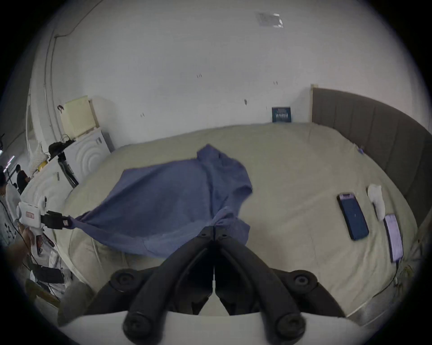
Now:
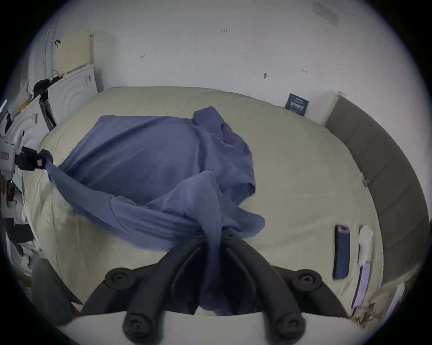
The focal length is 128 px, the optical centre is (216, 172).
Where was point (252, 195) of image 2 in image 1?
[251, 195]
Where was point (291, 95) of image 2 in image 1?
[273, 109]
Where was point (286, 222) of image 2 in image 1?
[284, 205]
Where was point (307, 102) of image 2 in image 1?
[289, 108]
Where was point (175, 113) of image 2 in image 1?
[183, 156]
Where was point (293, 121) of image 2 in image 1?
[280, 130]
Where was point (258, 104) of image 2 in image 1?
[247, 128]
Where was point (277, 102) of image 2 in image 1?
[264, 120]
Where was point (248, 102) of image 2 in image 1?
[239, 130]
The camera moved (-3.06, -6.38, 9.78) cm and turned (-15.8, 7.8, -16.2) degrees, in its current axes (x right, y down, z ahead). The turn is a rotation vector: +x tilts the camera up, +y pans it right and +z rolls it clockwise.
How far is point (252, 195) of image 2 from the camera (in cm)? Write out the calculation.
Same point in image 1: (251, 195)
Lens distortion: small
With the camera's turn undone = (251, 195) rotated by (15.8, -7.8, 16.2) degrees = (230, 166)
Parallax in y = 166 − 195 = -29 px
Pixels from centre = 166 − 172 = -6 px
Depth = (focal length × move down − pixels from centre × move ahead) / parallax = (128 × (-6.38) − (-6) × 9.78) / (-29) = (-816.64 − (-58.68)) / (-29) = -757.96 / (-29) = 26.1 cm
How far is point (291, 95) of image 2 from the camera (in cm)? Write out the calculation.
Same point in image 1: (273, 109)
Lens distortion: too large to triangulate
Depth by eye ≈ 73.3 cm
